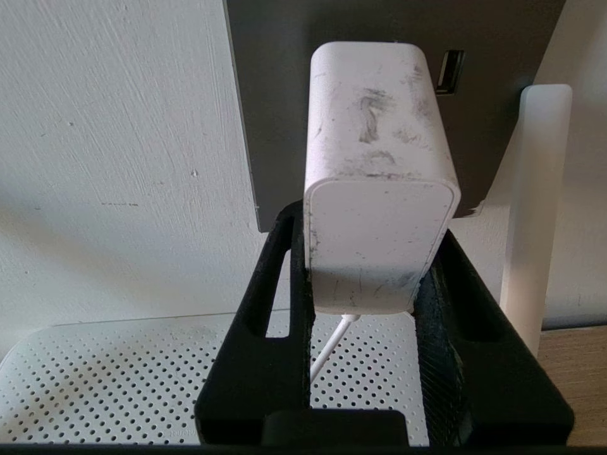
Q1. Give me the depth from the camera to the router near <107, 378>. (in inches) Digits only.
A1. 8.0

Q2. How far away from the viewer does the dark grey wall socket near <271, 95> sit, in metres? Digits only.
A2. 0.122

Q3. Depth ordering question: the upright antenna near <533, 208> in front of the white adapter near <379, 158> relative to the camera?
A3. No

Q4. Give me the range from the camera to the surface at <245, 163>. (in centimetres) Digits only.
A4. 15.3

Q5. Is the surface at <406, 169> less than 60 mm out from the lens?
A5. No

